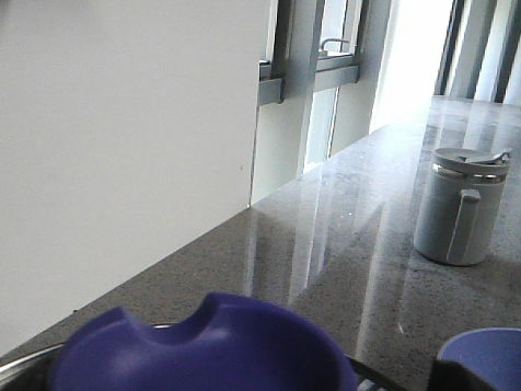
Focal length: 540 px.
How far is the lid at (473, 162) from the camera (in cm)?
61.1
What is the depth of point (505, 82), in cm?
214.4
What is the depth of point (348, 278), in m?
0.592
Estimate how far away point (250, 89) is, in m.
0.684
